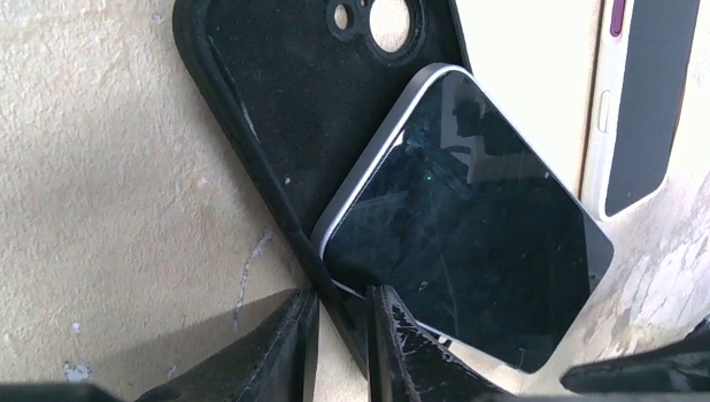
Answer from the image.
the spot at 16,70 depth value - 3.7 inches.
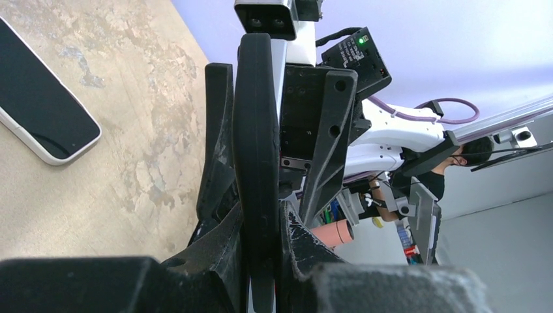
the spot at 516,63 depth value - 26.1 inches.
